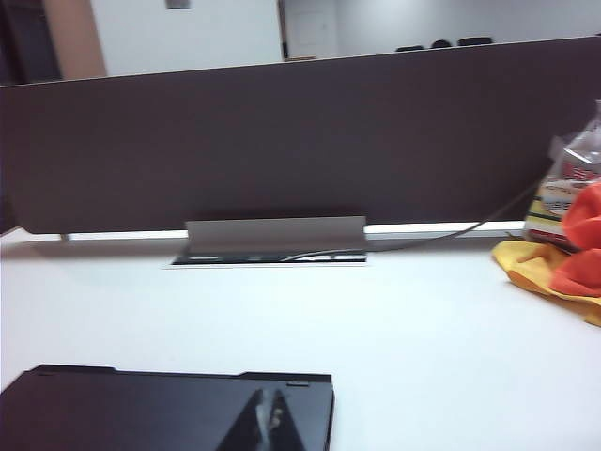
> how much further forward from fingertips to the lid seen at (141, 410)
0.206 m
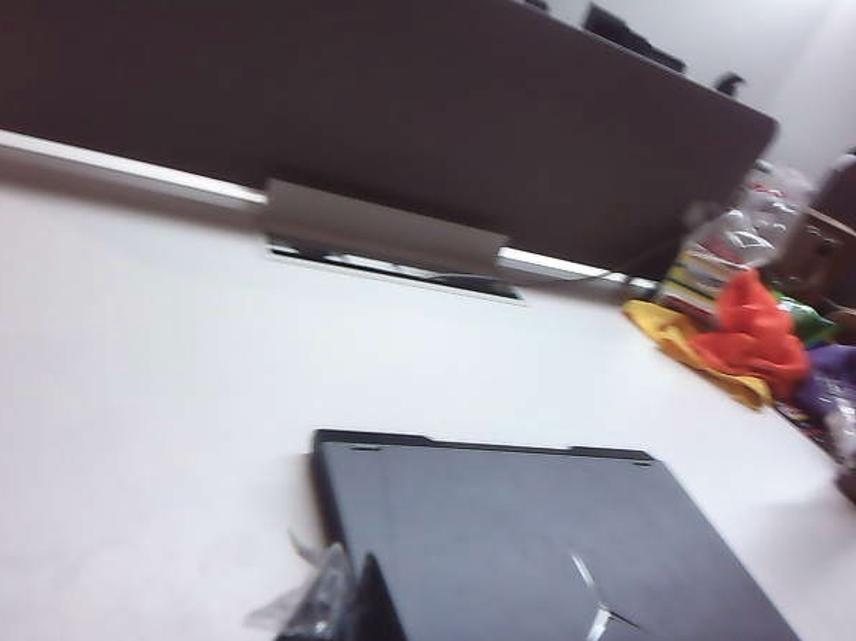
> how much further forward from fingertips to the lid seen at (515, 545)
0.271 m
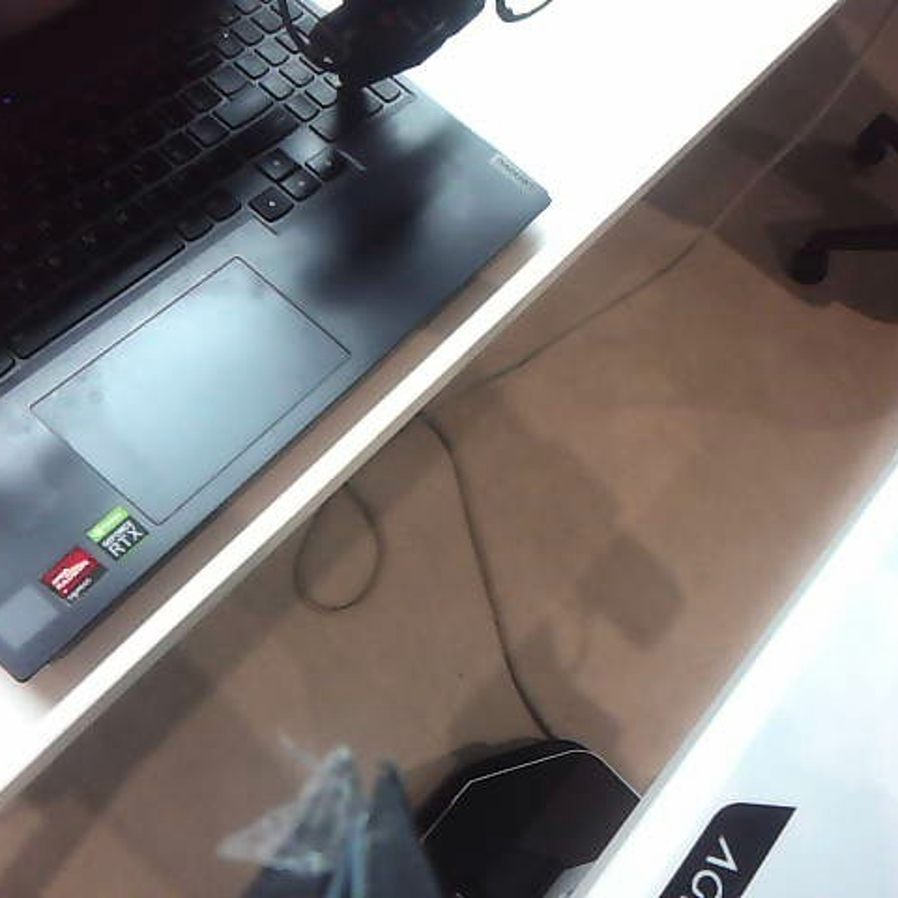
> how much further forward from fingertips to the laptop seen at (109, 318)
0.301 m
